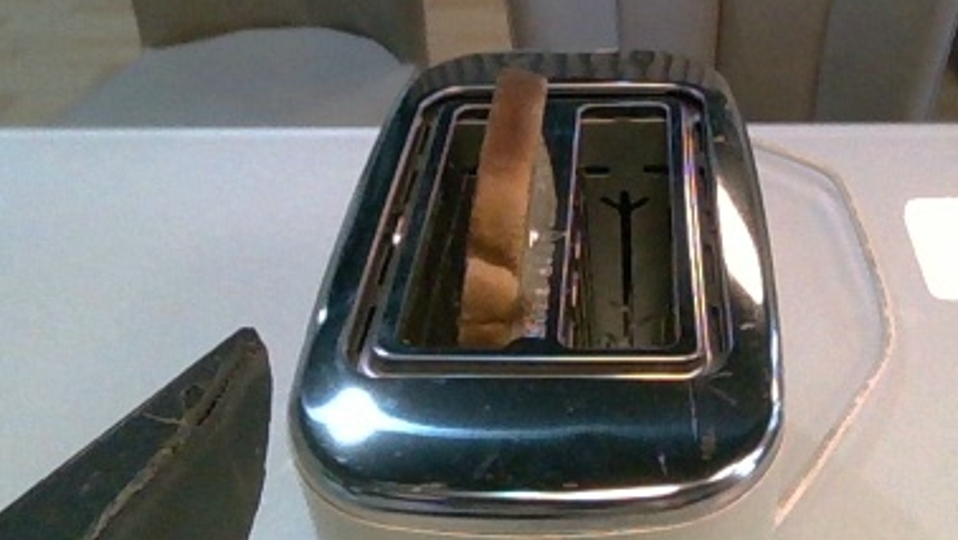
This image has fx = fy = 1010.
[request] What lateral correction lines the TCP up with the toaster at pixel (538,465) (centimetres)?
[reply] left 2.6 centimetres
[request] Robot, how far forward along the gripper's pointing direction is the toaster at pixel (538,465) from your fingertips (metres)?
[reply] approximately 0.121 metres
